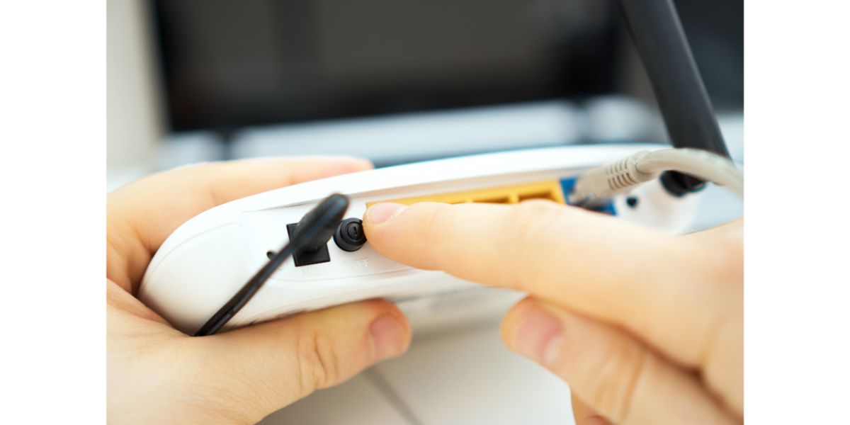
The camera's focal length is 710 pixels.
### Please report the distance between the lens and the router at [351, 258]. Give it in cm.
21.3 centimetres

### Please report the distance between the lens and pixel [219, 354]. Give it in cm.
21.1 centimetres

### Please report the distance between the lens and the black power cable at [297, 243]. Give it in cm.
18.2 centimetres

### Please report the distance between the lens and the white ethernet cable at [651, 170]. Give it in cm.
20.7 centimetres

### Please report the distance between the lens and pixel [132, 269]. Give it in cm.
24.4 centimetres

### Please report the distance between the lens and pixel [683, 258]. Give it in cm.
16.0 centimetres

